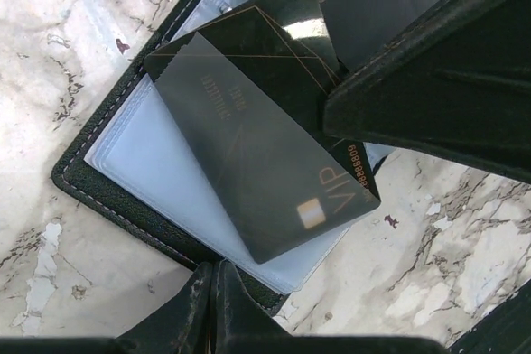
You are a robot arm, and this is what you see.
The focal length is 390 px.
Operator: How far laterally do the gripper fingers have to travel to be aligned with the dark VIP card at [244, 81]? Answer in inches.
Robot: right by 0.4 inches
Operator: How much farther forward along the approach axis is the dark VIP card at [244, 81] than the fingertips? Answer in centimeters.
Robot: 3.8 centimeters
